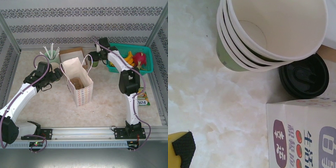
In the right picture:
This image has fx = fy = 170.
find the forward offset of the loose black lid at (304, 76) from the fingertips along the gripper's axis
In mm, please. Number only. 200
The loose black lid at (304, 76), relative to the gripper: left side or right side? right
